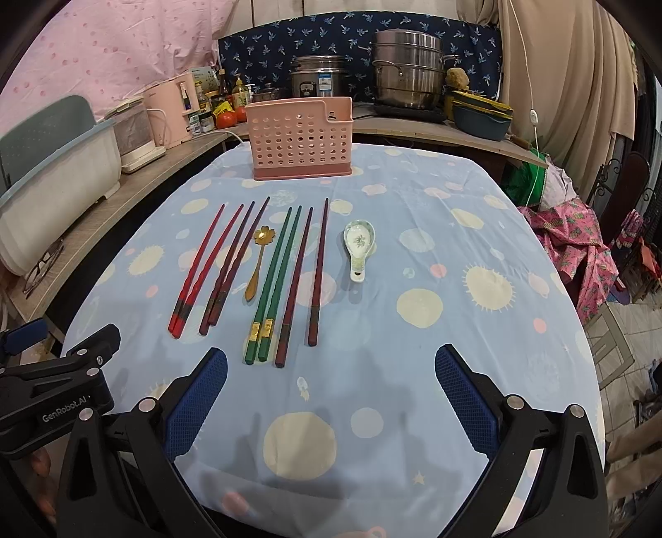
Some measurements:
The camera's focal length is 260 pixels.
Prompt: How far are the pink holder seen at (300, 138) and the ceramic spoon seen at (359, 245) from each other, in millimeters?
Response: About 243 mm

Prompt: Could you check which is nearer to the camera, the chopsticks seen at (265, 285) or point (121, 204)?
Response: The chopsticks seen at (265, 285)

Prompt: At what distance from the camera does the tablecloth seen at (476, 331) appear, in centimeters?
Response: About 21.3 cm

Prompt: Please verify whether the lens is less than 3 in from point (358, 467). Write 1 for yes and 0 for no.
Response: 0

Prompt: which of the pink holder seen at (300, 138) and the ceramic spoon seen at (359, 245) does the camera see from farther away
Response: The pink holder

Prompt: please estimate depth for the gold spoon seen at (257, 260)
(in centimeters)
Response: About 29.1 cm

